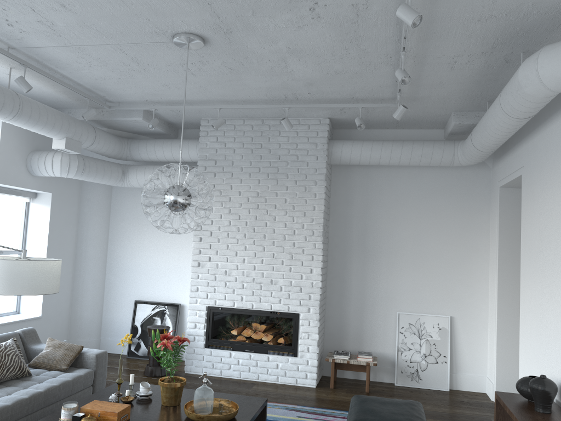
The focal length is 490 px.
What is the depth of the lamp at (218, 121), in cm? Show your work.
Endpoints: (220, 109), (212, 128)
Actual size: about 23.3 cm
Size in the image = sqrt((220 - 212)^2 + (128 - 109)^2) = 21 px
Distance from the camera = focal length * actual size / size in the image = 490 * 23.3 / 21 = 543.7 cm
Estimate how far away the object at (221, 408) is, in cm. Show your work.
Endpoints: (213, 408), (233, 408)
Actual size: about 14.2 cm
Size in the image = 233 - 213 = 20 px
Distance from the camera = focal length * actual size / size in the image = 490 * 14.2 / 20 = 347.9 cm
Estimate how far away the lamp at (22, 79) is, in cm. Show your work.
Endpoints: (25, 66), (25, 93)
Actual size: about 24.3 cm
Size in the image = 93 - 66 = 27 px
Distance from the camera = focal length * actual size / size in the image = 490 * 24.3 / 27 = 441.0 cm
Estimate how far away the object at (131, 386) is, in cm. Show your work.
Endpoints: (131, 373), (131, 396)
Actual size: about 17.7 cm
Size in the image = 396 - 373 = 23 px
Distance from the camera = focal length * actual size / size in the image = 490 * 17.7 / 23 = 377.1 cm
